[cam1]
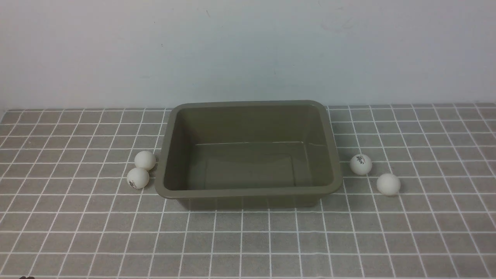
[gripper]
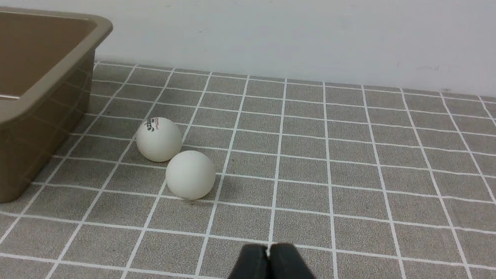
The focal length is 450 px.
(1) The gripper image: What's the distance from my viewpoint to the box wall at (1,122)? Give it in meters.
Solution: 0.298 m
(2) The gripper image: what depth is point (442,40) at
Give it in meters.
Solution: 0.549 m
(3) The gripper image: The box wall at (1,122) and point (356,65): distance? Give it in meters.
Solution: 0.417 m
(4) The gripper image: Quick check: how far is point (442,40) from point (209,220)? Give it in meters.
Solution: 0.374 m
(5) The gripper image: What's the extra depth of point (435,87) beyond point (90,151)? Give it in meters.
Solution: 0.148 m
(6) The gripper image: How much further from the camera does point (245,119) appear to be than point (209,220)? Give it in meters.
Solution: 0.142 m
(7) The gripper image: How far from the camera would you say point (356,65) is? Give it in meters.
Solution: 0.578 m
